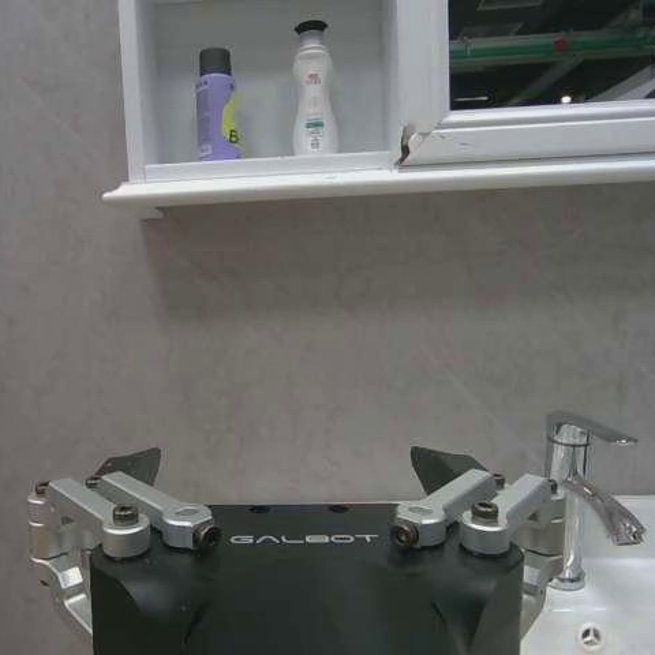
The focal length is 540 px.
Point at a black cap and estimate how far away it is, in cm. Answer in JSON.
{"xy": [216, 60], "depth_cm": 56.3}
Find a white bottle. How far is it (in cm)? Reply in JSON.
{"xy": [315, 133], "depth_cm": 57.1}
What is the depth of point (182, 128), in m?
0.648
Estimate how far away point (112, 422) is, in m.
0.693
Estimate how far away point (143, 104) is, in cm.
56.8
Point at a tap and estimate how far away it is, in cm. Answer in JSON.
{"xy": [571, 433], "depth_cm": 55.4}
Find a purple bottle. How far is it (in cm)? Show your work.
Position in the image: (216, 88)
Opposite edges: (213, 48), (220, 159)
Size in the image = √((220 − 213)² + (159 − 48)²) = 111 px
Actual size ≈ 11.7 cm
Depth = focal length × actual size / size in the image = 540 × 11.7 / 111 = 56.9 cm
